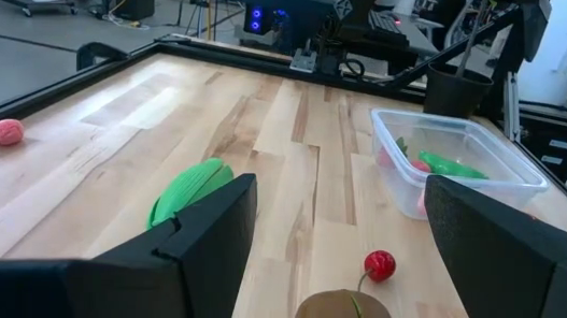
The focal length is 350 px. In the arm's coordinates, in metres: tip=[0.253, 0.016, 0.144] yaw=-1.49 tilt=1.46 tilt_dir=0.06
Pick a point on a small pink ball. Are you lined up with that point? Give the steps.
Small pink ball: pixel (8, 129)
Spot straight below the gripper: below the picture
Offset right in the picture ~ -0.304 m
Offset up in the picture ~ 0.232 m
Picture right, in the arm's axes = (cos(yaw), sin(yaw)) = (cos(-1.49), sin(-1.49)) = (0.081, -0.997)
Picture up, in the arm's axes = (-sin(yaw), cos(yaw)) = (0.997, 0.081)
Move = offset right * picture right + offset up * picture up = -0.304 * (0.081, -0.997) + 0.232 * (0.997, 0.081) = (0.207, 0.322) m
Goal = tip + move = (0.253, 0.016) + (0.207, 0.322) = (0.460, 0.338) m
Length of the move = sqrt(0.207**2 + 0.322**2) = 0.383 m
Lined up (within 0.02 m)? 0.383 >= 0.02, so no
